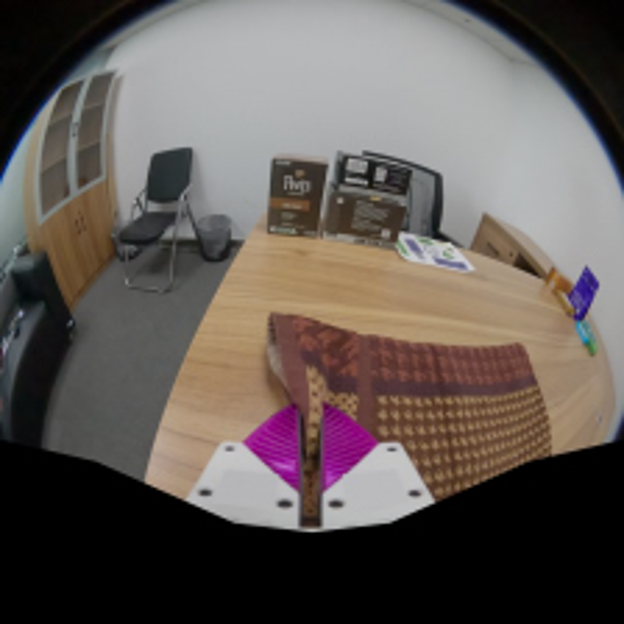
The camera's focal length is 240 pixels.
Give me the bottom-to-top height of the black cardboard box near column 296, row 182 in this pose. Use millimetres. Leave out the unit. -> 142
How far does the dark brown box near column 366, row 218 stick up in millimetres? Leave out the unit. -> 92
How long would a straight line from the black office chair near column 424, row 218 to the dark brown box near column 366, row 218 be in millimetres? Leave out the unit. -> 621
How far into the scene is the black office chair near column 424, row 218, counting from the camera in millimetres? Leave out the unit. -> 870
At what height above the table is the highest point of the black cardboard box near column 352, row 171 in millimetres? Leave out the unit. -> 157
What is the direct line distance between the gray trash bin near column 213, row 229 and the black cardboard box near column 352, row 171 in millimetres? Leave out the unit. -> 1491
